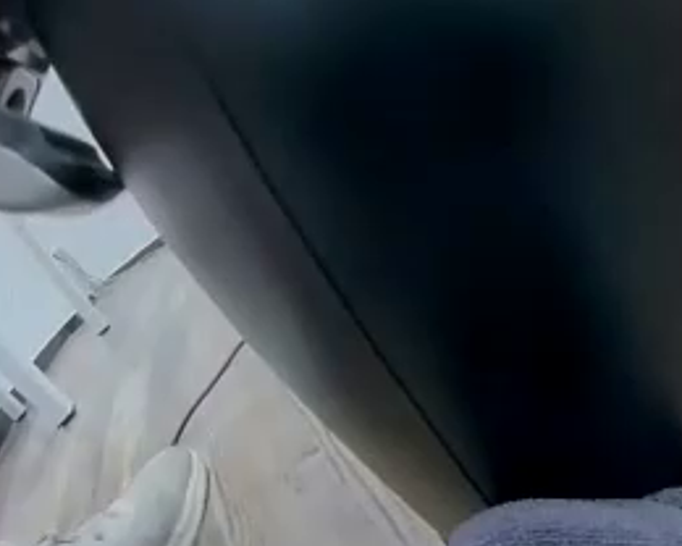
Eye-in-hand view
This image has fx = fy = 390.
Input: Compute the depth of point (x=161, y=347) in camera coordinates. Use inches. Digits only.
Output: 34
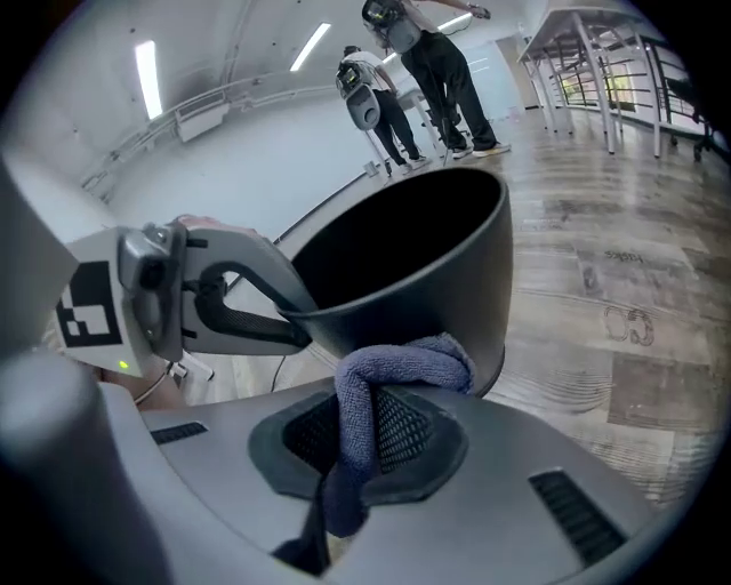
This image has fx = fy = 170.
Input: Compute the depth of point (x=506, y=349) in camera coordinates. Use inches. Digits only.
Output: 9
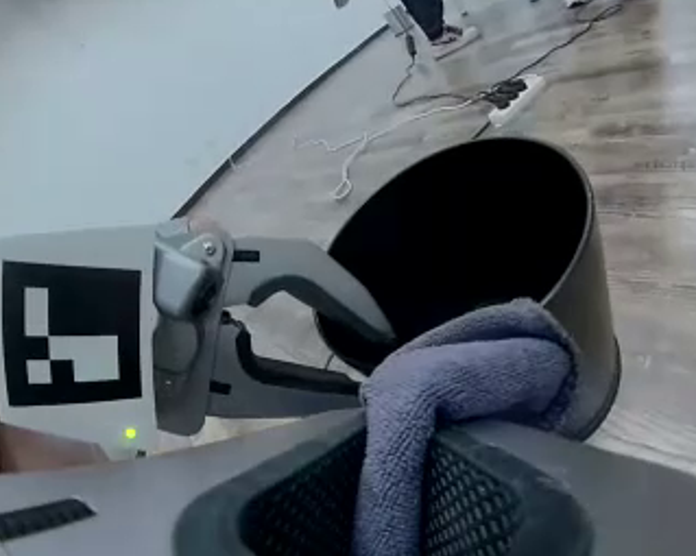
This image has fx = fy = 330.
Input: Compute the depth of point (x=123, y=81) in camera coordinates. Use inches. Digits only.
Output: 102
